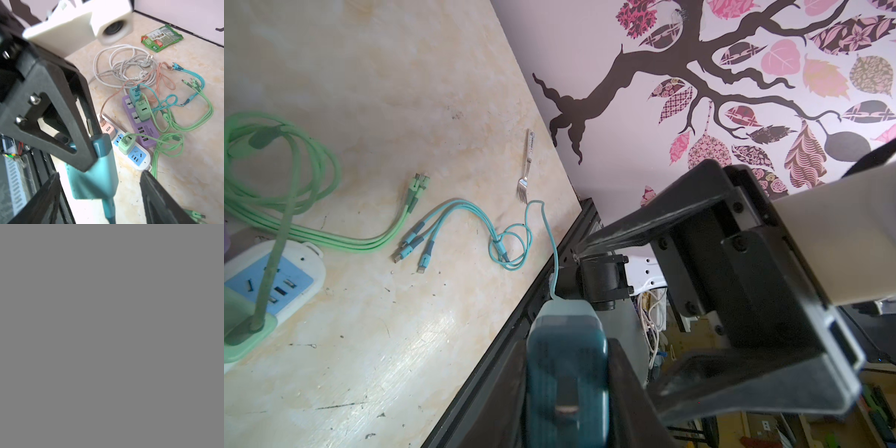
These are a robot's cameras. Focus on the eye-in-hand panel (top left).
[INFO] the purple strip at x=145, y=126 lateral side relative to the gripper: right
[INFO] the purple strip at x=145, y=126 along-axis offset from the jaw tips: 8.7 in
